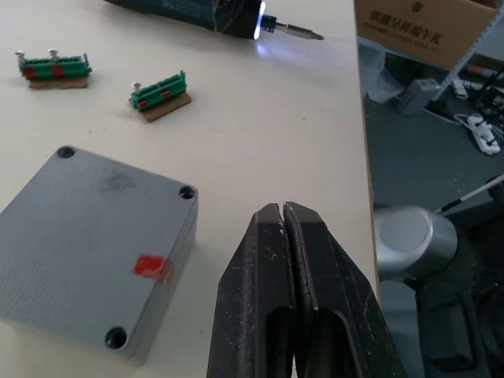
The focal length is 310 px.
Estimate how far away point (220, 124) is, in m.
0.251
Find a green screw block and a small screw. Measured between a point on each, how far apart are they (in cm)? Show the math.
Green screw block: pixel (167, 90), depth ~ 24.3 cm
Small screw: pixel (53, 53), depth ~ 22.8 cm
Difference across the image ~ 8.5 cm
Depth difference = 24.3 - 22.8 = 1.5 cm
Distance = sqrt(difference across the image**2 + depth difference**2) = sqrt(8.5**2 + 1.5**2) = 8.6 cm
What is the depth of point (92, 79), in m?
0.253
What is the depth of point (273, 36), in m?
0.337
